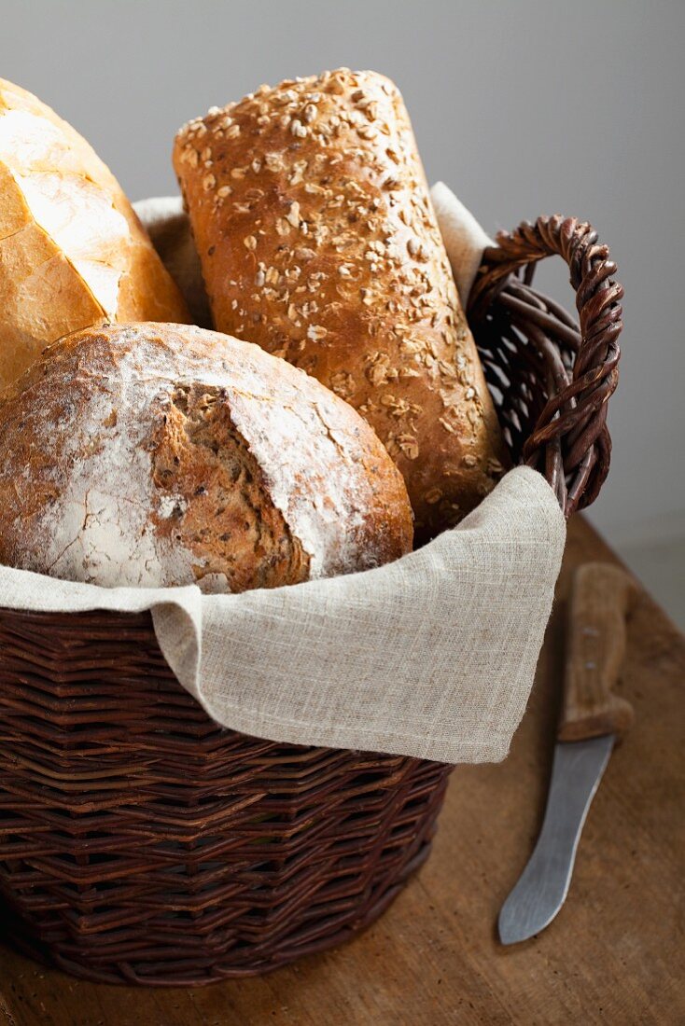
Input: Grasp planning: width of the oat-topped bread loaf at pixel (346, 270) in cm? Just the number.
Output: 10.3
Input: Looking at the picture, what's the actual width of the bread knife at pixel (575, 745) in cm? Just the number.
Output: 2.6
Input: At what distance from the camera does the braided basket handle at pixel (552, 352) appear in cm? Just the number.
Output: 76.3
